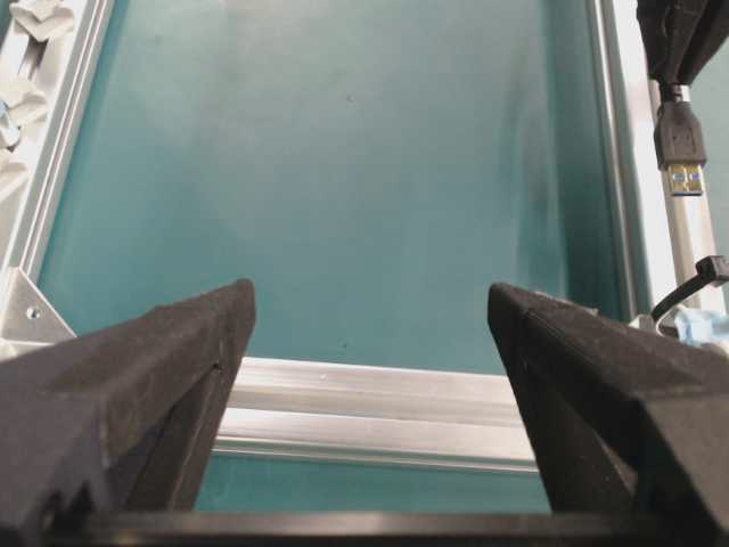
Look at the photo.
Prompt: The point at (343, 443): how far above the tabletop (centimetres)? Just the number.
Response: 2.1

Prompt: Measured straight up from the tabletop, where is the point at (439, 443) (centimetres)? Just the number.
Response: 2.2

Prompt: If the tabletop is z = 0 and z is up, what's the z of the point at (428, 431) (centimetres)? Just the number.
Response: 2.3

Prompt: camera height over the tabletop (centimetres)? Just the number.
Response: 27.5

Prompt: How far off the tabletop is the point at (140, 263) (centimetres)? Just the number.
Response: 0.0

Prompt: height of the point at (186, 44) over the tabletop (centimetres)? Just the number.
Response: 0.0

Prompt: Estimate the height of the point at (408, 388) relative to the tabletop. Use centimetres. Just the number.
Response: 2.2

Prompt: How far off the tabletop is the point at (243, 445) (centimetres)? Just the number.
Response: 1.7

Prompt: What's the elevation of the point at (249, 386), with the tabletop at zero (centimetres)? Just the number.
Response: 2.0

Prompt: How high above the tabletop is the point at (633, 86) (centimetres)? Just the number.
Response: 2.5

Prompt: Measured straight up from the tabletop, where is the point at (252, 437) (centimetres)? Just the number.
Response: 2.0

